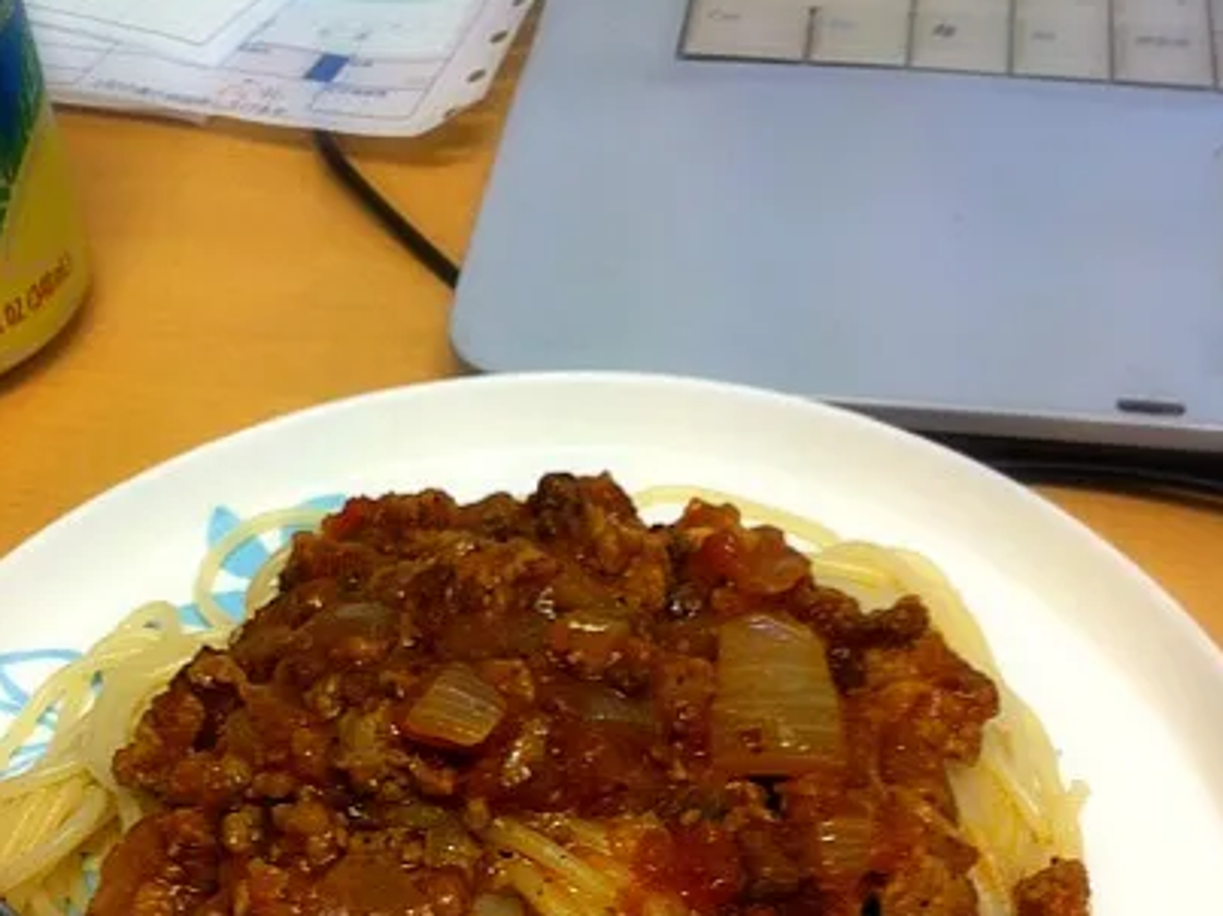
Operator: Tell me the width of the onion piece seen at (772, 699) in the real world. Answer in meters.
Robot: 0.019 m
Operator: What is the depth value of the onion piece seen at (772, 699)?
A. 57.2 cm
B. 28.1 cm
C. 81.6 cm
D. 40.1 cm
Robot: D. 40.1 cm
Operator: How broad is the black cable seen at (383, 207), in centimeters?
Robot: 0.4 cm
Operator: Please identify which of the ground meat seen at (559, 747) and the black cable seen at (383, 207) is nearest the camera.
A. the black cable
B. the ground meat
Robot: B. the ground meat
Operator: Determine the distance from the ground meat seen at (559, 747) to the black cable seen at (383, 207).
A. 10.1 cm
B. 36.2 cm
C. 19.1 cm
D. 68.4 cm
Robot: C. 19.1 cm
